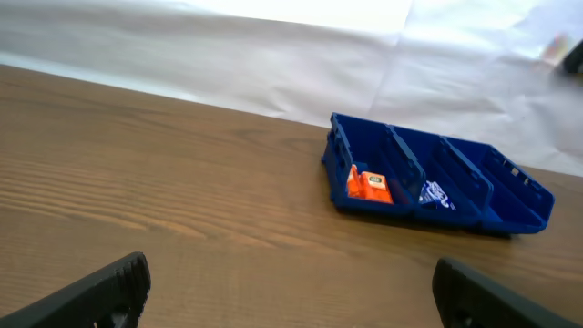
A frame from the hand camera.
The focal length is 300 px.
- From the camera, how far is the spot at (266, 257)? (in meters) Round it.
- Approx. 0.31 m
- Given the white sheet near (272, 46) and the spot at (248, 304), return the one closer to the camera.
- The spot at (248, 304)
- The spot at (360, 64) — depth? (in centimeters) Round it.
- Approx. 55 cm
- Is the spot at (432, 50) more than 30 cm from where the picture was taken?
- Yes
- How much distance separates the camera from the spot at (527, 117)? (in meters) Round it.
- Approx. 0.61 m
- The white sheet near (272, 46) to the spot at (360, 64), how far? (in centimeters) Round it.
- Approx. 16 cm
